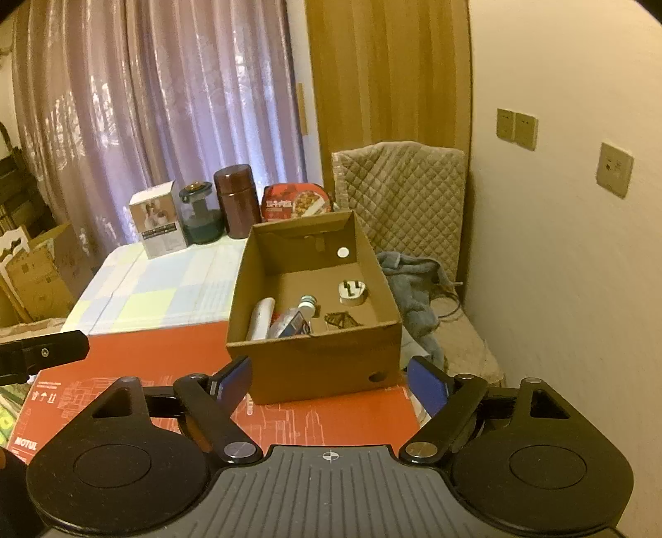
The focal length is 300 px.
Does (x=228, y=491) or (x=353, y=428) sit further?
(x=353, y=428)

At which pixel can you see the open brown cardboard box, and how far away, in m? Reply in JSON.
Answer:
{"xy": [315, 360], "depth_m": 0.380}

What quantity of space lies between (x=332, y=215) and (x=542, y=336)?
2.151 ft

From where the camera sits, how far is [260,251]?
64.9cm

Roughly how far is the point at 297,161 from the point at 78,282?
136.0 centimetres

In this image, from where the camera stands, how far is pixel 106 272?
79.7 cm

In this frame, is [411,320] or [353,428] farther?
[411,320]

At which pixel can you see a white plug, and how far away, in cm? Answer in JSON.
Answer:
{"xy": [352, 292], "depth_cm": 58.7}

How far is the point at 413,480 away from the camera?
0.05 meters

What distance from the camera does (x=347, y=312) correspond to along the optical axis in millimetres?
562

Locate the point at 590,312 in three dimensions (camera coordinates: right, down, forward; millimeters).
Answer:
(596, 59, 516)

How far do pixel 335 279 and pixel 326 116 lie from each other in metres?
0.49

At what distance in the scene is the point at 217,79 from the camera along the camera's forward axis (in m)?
1.30

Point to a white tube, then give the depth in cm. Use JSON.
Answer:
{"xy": [261, 319], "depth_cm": 47.6}

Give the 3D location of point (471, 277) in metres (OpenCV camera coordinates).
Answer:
(0.535, -0.031, 1.073)

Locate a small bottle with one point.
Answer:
(308, 307)

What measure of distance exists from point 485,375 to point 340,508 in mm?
907

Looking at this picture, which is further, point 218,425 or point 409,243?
point 409,243

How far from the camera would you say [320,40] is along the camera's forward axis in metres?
0.66

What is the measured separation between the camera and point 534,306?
0.73 meters

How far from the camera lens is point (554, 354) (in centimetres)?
65.3
